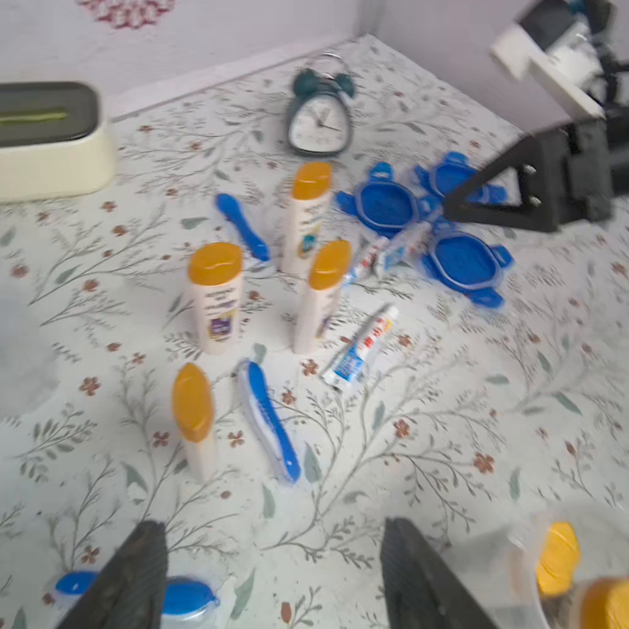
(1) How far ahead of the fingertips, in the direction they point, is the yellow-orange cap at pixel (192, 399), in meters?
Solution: 0.128 meters.
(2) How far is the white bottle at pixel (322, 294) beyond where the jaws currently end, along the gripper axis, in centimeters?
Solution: 23.2 centimeters.
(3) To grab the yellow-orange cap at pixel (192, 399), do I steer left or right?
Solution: Left.
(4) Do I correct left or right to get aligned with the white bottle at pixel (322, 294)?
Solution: Right.
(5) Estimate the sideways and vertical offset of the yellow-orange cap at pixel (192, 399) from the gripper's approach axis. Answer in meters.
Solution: Left 0.053 meters / down 0.064 meters.
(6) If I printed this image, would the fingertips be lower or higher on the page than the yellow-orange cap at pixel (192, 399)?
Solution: Lower.
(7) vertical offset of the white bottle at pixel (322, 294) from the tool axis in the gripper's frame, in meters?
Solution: Down 0.050 meters.
